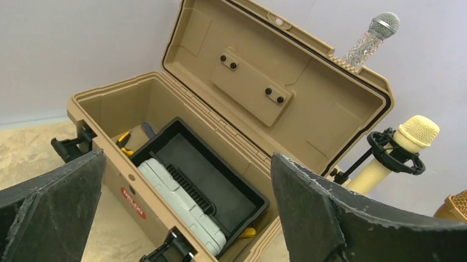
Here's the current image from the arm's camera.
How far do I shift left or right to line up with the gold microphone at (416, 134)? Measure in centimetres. 34.0 cm right.
